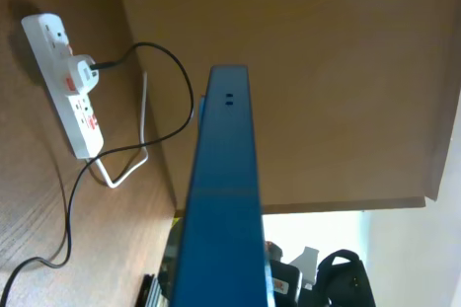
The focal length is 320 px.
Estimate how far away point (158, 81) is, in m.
0.845
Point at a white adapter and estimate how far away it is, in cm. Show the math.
Location: (71, 79)
Edge pixels: (46, 14), (100, 148)
Span in pixels = sqrt((100 - 46)**2 + (148 - 14)**2) = 144 px
Actual span ~ 20.5 cm
Depth = focal length * actual span / span in pixels = 320 * 20.5 / 144 = 45.6 cm
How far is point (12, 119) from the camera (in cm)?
37.5
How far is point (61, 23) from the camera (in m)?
0.454
